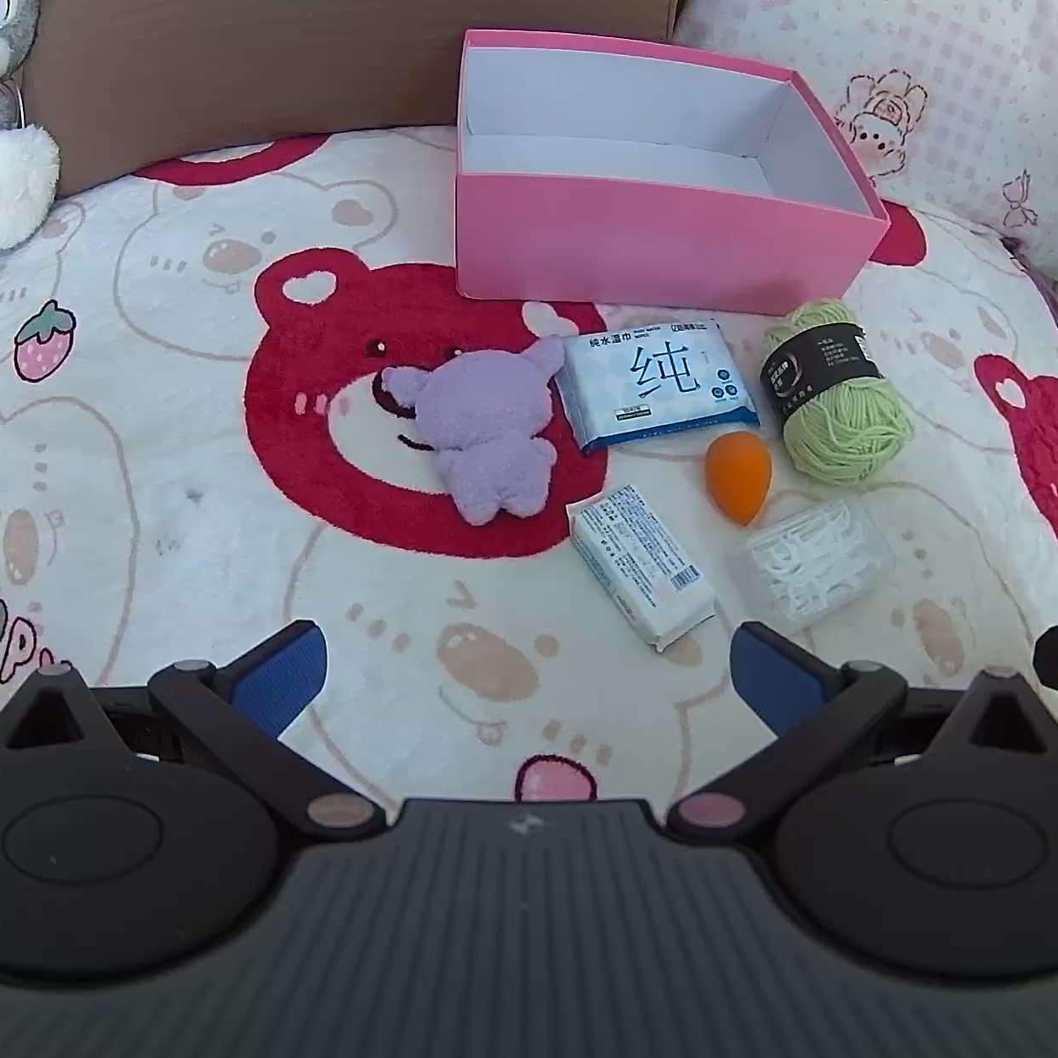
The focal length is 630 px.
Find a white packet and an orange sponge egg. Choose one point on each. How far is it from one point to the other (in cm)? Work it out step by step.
White packet: at (640, 576), depth ~ 32.0 cm
Orange sponge egg: at (739, 476), depth ~ 34.6 cm
Offset in the image plane ~ 8.1 cm
Depth offset = 34.6 - 32.0 = 2.6 cm
Distance = sqrt(offset in the image plane**2 + depth offset**2) = sqrt(8.1**2 + 2.6**2) = 8.5 cm
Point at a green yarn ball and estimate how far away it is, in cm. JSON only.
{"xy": [839, 399], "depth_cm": 33.3}
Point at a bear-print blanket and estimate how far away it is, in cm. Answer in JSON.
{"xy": [94, 483], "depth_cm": 33.1}
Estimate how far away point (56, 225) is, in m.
0.43
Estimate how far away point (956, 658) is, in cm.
31.9
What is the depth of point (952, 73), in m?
0.40
